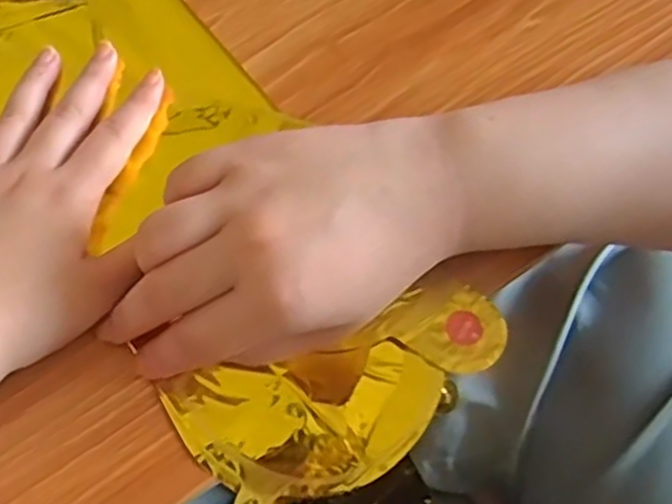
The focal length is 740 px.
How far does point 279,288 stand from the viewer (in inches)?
10.50

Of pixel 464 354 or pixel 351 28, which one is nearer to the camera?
pixel 464 354

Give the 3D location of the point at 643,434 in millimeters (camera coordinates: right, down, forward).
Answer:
(188, 111, 502)

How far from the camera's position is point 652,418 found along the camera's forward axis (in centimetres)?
49.9

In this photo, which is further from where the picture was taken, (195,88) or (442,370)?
(195,88)

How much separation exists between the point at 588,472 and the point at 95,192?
14.33 inches

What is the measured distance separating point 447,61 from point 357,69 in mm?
47

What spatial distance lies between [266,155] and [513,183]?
0.320 feet

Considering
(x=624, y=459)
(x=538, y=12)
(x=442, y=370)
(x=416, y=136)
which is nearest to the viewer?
(x=416, y=136)

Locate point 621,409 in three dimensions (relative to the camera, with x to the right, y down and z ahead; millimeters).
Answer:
(175, 96, 502)

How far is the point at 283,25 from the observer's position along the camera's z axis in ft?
1.240

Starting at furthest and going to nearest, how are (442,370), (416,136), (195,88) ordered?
(195,88), (442,370), (416,136)

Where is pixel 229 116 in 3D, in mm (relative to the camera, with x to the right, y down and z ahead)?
(-53, -67, 356)

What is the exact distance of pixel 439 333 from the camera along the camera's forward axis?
32.9 centimetres

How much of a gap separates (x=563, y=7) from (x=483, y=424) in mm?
271

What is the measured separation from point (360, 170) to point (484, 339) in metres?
0.095

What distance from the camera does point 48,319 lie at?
0.291 metres

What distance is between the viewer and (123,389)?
1.025ft

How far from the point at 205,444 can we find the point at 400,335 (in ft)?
0.308

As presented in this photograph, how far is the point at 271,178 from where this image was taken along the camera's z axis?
0.281 metres

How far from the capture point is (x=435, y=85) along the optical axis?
1.233 ft

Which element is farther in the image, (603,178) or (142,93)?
(142,93)

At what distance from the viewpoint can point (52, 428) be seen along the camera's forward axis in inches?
11.89
